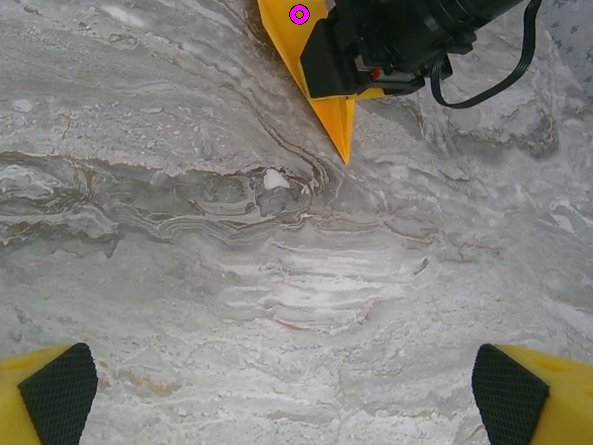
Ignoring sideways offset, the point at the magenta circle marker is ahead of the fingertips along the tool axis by 32.9cm.
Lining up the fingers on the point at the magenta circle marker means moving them 1.3cm to the right and 8.3cm up.
